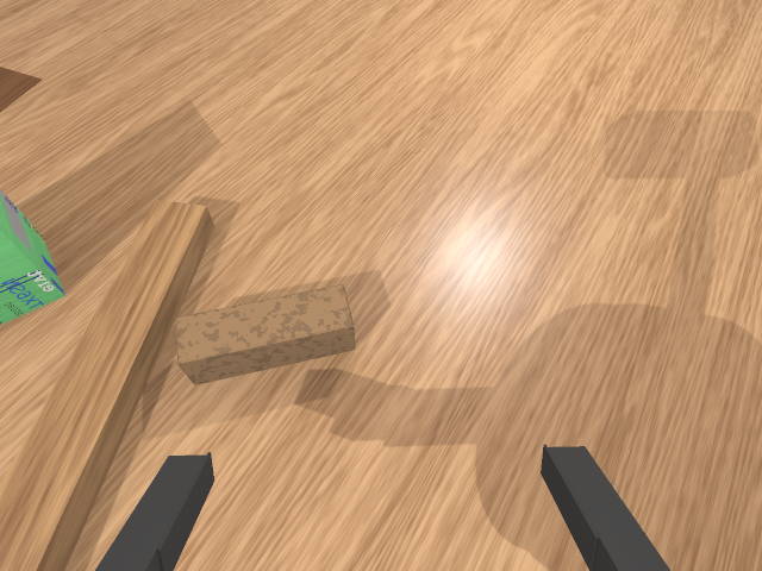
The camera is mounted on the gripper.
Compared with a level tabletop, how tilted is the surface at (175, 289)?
89°
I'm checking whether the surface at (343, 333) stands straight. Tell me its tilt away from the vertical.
2°
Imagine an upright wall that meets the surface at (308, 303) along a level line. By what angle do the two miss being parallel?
90°
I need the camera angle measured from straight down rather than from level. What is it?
33°
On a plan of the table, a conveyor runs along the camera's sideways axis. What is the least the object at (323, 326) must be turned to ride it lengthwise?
14°
